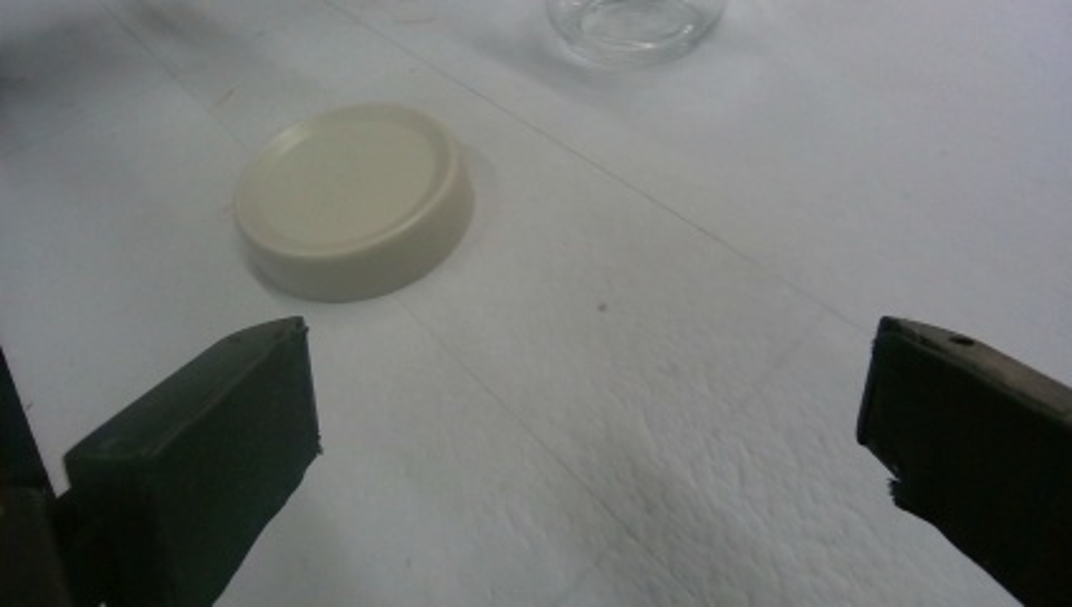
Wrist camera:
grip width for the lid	76 millimeters
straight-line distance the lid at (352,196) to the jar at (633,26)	170 millimeters
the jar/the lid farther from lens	the jar
